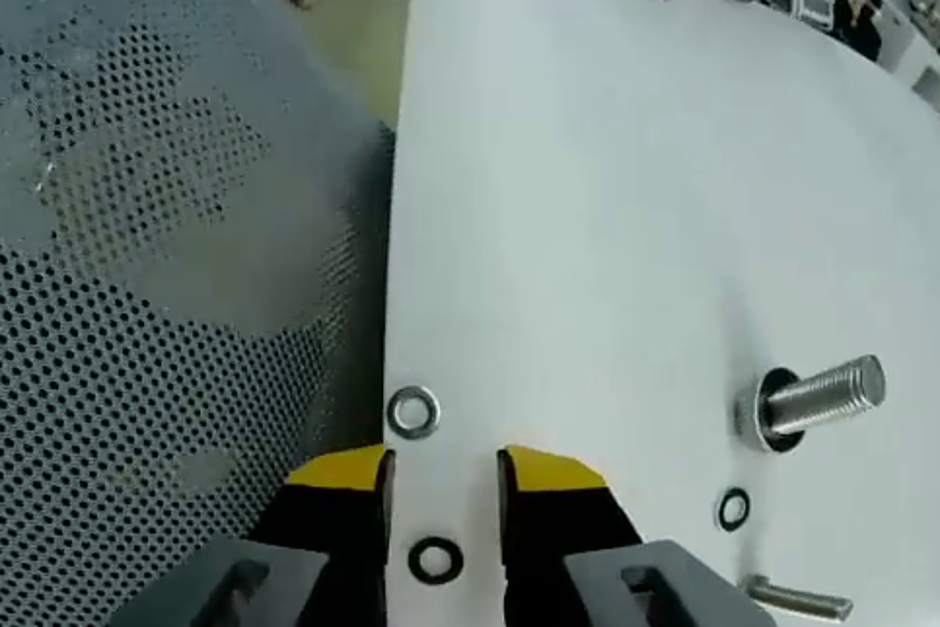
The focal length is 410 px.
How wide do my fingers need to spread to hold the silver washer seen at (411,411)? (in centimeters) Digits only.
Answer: 2.0
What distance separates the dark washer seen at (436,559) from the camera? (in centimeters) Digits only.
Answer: 11.8
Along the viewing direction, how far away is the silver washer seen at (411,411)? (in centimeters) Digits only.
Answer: 14.2
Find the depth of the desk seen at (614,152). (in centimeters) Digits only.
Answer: 19.1
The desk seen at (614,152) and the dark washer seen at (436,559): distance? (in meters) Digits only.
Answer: 0.199
